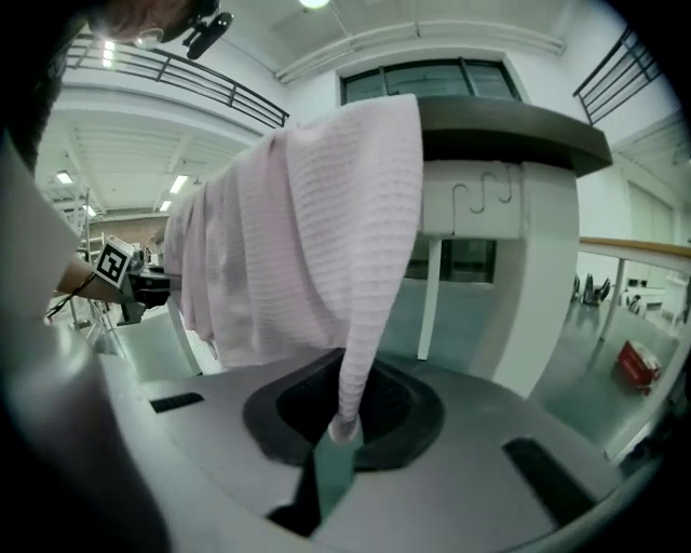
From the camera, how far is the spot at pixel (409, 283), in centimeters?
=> Approximately 248.9 centimeters
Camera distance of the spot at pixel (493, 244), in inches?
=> Approximately 79.1 inches
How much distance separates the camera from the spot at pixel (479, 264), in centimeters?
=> Approximately 217.1 centimeters
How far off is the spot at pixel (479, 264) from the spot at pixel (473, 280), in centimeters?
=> Approximately 28.1 centimeters
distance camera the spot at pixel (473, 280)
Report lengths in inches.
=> Approximately 88.7 inches
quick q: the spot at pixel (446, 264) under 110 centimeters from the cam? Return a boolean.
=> False
